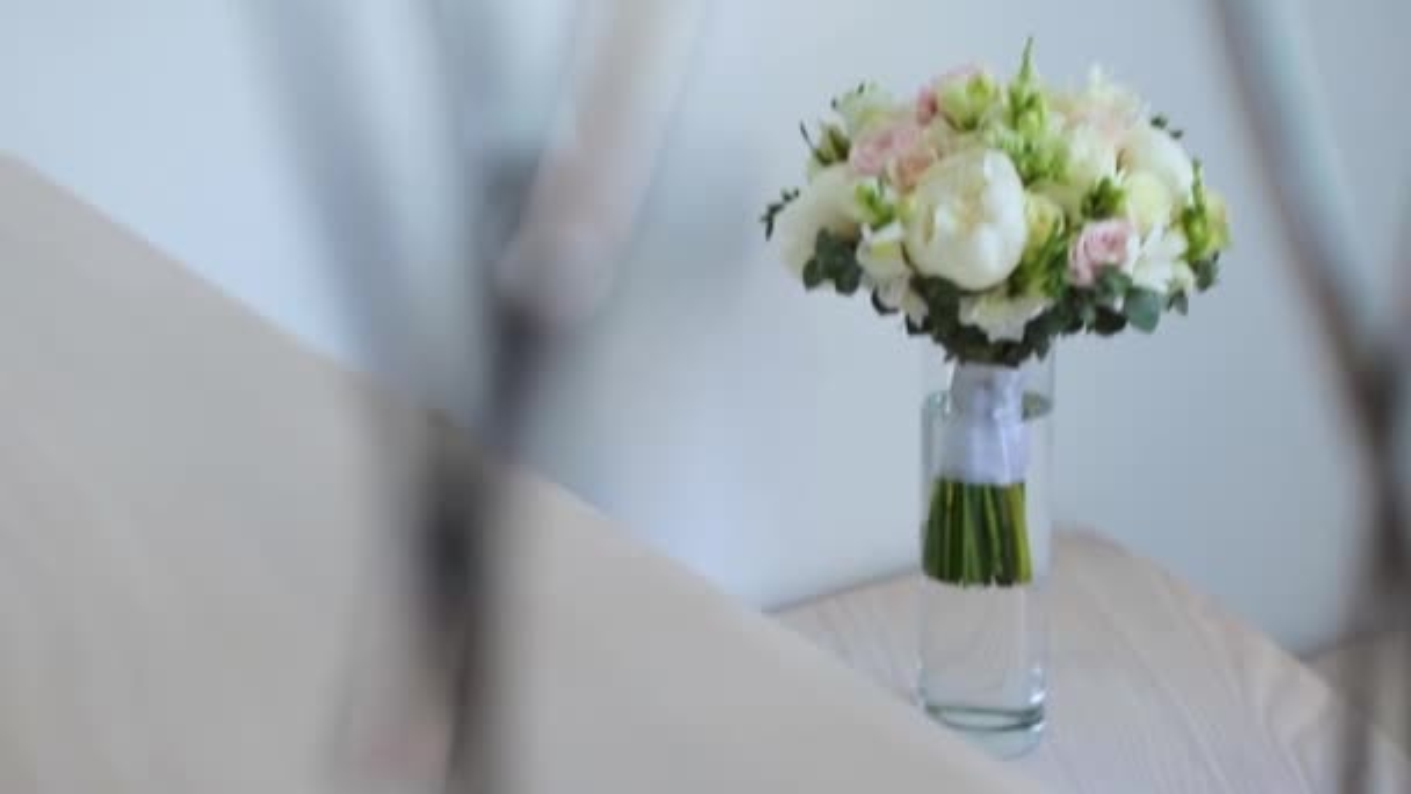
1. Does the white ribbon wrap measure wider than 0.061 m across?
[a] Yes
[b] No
b
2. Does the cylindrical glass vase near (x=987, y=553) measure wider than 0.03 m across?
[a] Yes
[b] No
a
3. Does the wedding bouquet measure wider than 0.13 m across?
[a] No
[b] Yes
b
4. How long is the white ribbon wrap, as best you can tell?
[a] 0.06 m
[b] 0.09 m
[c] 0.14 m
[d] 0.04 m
a
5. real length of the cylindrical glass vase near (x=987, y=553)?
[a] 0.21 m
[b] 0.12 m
a
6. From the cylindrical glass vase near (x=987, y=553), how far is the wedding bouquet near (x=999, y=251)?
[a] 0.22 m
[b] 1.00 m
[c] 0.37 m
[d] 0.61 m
a
